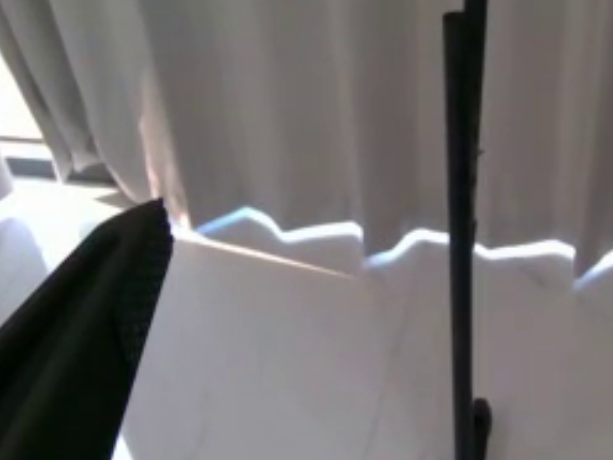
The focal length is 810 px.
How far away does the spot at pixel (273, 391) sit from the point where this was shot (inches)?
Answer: About 53.6 in.
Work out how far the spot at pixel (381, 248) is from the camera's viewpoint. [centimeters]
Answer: About 160.5 cm.
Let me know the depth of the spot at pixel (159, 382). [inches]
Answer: About 55.3 in.
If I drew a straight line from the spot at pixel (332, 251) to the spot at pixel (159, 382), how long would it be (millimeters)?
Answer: About 437 mm.
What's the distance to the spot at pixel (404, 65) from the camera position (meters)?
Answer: About 1.430 m.
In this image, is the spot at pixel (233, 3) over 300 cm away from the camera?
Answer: No.
